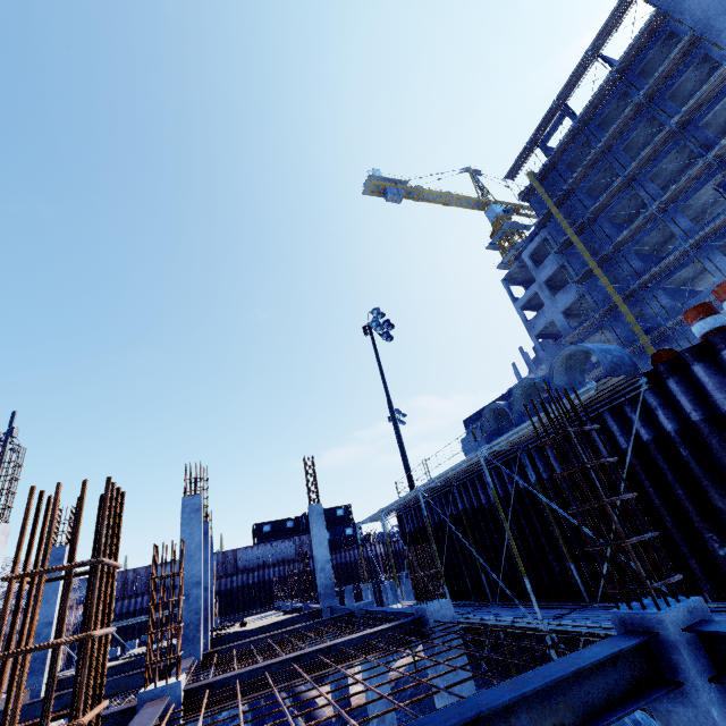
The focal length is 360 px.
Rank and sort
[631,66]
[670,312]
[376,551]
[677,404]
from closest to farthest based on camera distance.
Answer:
[677,404] → [670,312] → [631,66] → [376,551]

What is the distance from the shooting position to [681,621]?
3.32m

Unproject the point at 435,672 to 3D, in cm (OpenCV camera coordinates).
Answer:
(139, 596, 700)

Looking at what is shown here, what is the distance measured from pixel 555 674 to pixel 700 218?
3948 cm

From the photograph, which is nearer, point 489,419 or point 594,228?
point 489,419

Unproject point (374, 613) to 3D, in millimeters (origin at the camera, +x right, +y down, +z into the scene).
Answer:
(346, 7273, 10555)

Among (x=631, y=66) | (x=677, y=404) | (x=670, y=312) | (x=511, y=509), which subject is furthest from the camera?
(x=631, y=66)

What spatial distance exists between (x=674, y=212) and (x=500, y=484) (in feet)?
95.4

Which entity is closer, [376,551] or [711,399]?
[711,399]

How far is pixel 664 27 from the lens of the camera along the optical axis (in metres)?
27.7

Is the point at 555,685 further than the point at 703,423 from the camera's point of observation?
No

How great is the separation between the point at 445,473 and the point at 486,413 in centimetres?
269

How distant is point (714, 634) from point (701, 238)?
3184cm

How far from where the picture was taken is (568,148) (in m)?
35.2

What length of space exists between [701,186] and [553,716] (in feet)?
117

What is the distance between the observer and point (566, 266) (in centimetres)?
3600

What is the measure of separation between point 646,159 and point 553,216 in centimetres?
921

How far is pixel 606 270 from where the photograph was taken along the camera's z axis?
106ft

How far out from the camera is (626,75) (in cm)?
3034

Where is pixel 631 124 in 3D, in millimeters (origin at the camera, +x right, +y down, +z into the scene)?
(22068, -19642, 29859)

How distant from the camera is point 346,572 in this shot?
126 ft

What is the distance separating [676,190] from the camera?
26.2 m

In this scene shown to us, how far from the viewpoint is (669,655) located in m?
3.26
